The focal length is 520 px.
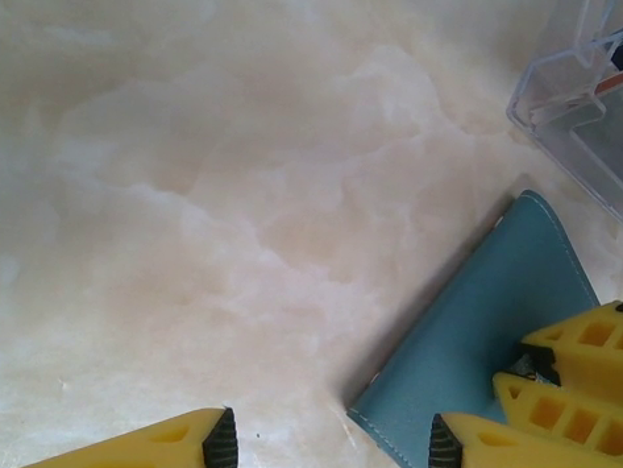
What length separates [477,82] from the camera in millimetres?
179

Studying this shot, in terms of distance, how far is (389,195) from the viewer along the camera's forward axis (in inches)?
6.61

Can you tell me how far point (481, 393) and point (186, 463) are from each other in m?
0.14

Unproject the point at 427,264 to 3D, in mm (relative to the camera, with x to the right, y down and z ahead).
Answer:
(40, 11, 179)

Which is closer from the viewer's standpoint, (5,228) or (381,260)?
(5,228)

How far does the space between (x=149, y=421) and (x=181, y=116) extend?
0.08 meters

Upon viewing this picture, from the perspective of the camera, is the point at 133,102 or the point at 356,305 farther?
the point at 356,305

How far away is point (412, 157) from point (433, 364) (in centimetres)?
6.9

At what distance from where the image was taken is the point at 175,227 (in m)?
0.14

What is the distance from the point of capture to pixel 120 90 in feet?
0.41

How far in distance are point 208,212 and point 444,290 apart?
0.09 meters

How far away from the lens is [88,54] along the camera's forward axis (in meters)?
0.12

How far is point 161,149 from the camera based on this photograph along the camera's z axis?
0.13 m

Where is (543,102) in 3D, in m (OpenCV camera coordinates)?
(0.084, -0.048, 0.185)

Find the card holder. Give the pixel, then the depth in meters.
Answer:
(484, 335), 0.179 meters

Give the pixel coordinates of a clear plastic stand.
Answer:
(576, 71)

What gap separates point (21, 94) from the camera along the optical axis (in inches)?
4.62

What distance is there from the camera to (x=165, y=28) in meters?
0.13

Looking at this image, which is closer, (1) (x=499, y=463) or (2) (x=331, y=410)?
(1) (x=499, y=463)
